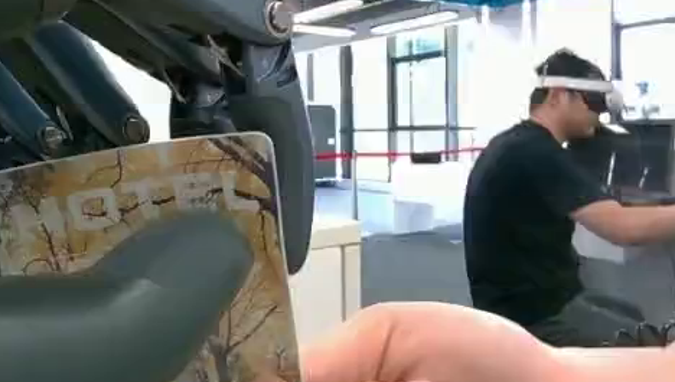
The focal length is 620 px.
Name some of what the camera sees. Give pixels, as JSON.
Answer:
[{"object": "card", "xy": [256, 312]}]

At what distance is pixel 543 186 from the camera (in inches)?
68.01

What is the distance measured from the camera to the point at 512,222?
1.779m

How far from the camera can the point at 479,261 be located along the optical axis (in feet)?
6.073

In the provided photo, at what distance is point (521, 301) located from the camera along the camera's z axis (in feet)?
5.951
